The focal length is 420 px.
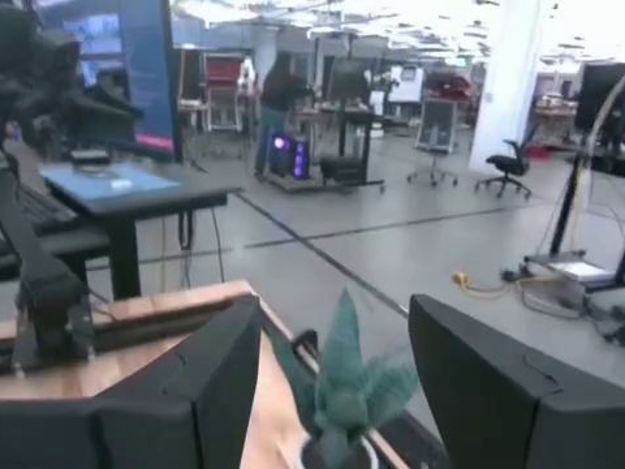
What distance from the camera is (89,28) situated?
1.10 metres

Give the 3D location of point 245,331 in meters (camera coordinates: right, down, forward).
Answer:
(-0.013, 0.019, 0.084)

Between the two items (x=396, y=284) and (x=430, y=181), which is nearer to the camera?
(x=396, y=284)

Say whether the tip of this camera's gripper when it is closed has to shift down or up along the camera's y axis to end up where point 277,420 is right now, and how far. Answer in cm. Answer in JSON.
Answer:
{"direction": "down", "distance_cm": 25.5}

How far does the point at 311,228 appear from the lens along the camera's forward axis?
3969mm

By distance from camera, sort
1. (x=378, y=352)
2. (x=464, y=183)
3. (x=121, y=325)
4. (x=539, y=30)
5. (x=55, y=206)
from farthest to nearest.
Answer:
(x=464, y=183) > (x=539, y=30) > (x=378, y=352) > (x=55, y=206) > (x=121, y=325)

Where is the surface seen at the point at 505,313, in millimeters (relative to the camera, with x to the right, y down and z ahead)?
(1228, 502, 2736)

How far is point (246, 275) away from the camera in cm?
300.7

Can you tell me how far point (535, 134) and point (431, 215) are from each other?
1975 mm

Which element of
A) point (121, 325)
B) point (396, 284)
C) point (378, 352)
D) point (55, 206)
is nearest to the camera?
point (121, 325)

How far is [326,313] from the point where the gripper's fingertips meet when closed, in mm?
2535

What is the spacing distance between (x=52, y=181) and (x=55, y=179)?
1.2 centimetres

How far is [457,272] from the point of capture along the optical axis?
3.24 m

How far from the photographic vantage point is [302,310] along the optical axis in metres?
2.62

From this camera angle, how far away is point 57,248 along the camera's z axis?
979mm

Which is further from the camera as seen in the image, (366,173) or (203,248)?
(366,173)

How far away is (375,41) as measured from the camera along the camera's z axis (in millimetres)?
5082

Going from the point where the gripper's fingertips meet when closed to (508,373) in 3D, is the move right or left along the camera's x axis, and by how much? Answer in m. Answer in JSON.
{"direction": "right", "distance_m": 0.025}

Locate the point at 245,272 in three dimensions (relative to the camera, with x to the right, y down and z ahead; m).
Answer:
(-0.489, 0.279, 3.049)

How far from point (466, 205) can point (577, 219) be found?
3.743ft

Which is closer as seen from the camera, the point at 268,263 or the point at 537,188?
the point at 268,263

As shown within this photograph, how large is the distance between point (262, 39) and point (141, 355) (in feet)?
16.29

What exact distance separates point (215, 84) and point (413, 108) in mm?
2473

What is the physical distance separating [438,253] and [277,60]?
2.90 metres

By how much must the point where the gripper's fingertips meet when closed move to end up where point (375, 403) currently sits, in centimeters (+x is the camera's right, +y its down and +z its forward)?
(6.1, 16.0, 34.2)

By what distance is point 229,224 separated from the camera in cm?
397.0

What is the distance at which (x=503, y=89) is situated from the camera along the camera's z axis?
16.661 ft
